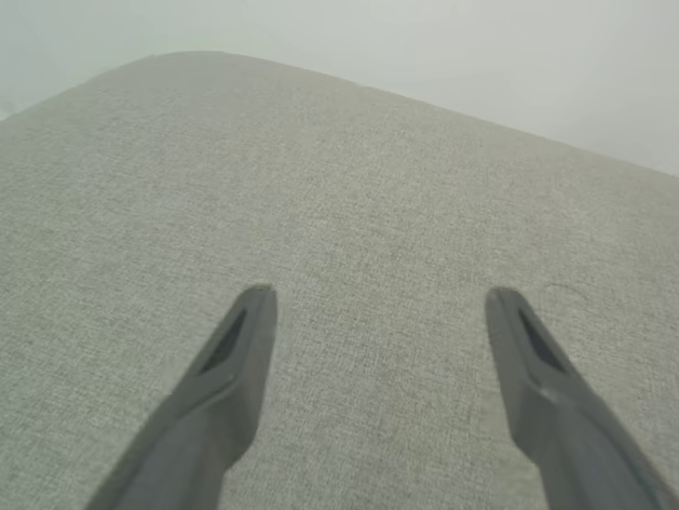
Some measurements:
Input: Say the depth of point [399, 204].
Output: 30cm
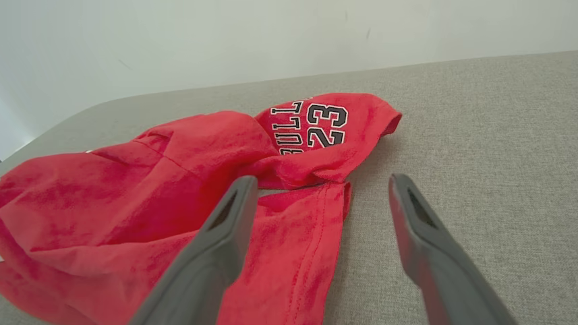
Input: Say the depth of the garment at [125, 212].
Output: 22cm
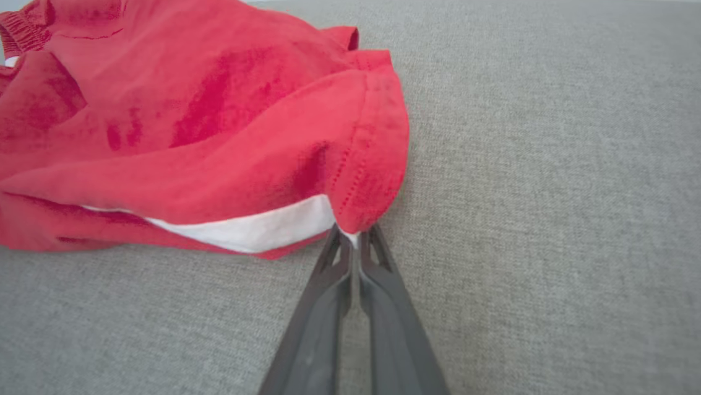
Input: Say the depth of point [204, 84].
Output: 13cm
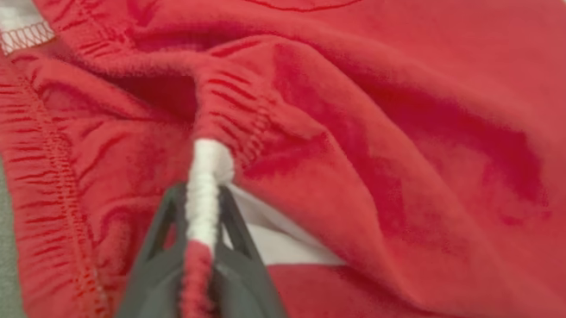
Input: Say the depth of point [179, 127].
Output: 12cm
